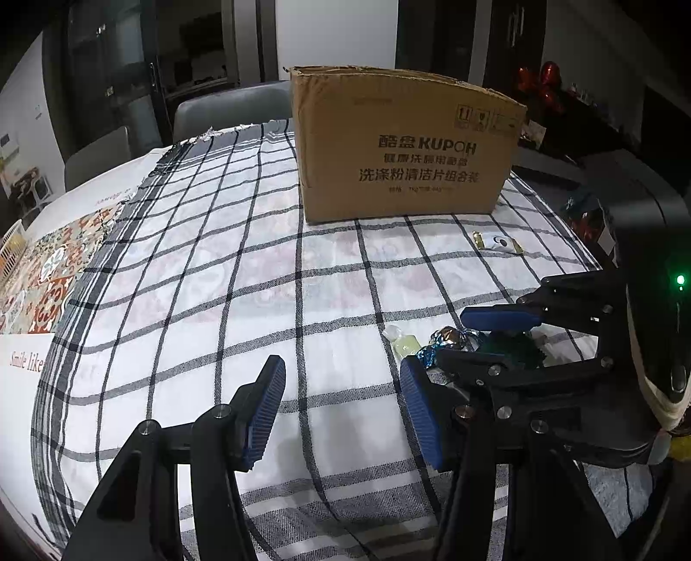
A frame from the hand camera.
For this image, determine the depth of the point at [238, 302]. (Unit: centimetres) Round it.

20

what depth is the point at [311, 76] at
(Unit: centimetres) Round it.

15

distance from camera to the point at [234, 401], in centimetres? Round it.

9

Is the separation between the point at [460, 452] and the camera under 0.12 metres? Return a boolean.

True

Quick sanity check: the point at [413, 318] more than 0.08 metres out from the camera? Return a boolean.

True

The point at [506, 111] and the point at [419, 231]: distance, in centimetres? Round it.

16

